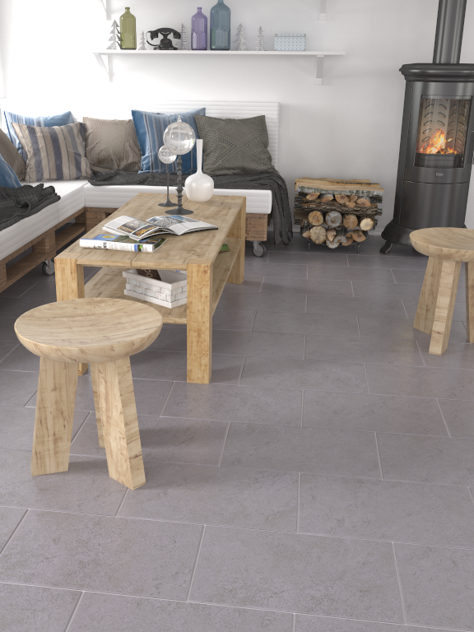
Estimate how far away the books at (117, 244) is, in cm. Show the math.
Edge pixels: (80, 239), (160, 246)
Real size ~ 32.9 cm
Apparent size = sqrt((160 - 80)**2 + (246 - 239)**2) = 80 px
Focal length ~ 730 px
Depth = focal length * real size / apparent size = 730 * 32.9 / 80 = 300.2 cm
